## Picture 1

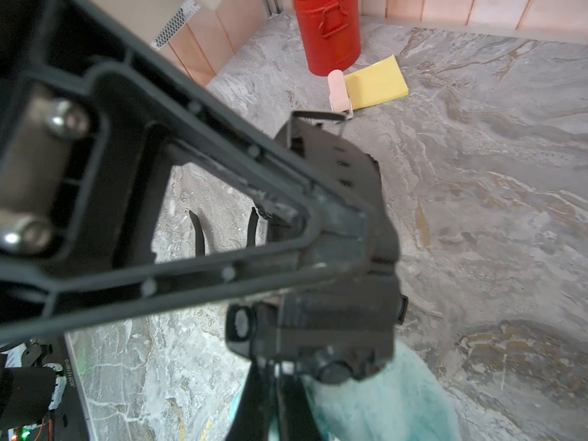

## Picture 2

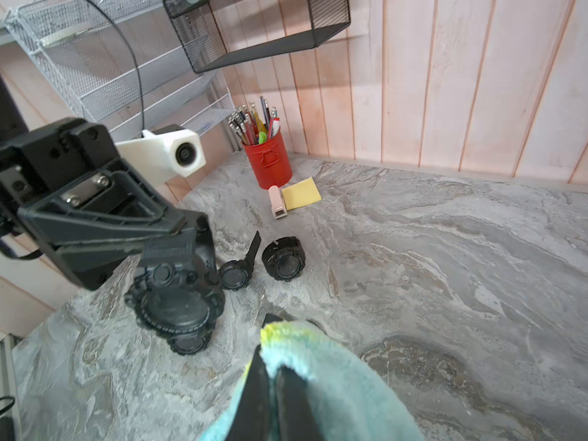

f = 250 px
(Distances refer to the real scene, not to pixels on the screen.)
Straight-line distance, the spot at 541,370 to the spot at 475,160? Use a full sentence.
The spot at 541,370 and the spot at 475,160 are 337 millimetres apart.
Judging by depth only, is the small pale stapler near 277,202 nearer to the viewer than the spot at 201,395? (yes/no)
no
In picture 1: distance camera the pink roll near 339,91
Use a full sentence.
Measured from the camera, the pink roll near 339,91 is 359 millimetres away.
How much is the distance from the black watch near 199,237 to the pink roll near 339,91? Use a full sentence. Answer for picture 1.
The actual distance between the black watch near 199,237 and the pink roll near 339,91 is close to 286 millimetres.
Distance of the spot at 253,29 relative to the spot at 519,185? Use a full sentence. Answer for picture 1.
Measured point to point, the spot at 519,185 and the spot at 253,29 are 600 millimetres apart.
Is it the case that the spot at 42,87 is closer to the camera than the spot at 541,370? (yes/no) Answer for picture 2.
no
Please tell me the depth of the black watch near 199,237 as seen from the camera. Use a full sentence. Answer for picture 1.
The estimated depth of the black watch near 199,237 from the camera is 362 millimetres.
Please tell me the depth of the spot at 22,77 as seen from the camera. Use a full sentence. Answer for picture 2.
Along the camera's viewing axis, the spot at 22,77 is 427 millimetres out.
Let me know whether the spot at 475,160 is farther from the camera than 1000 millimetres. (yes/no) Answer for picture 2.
no
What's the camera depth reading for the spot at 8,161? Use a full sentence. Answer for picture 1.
Along the camera's viewing axis, the spot at 8,161 is 40 millimetres out.
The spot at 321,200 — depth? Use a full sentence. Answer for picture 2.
The spot at 321,200 sits 531 millimetres from the camera.
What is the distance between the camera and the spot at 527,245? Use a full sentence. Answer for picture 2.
The spot at 527,245 sits 355 millimetres from the camera.
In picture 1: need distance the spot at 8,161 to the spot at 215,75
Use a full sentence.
The spot at 8,161 and the spot at 215,75 are 611 millimetres apart.
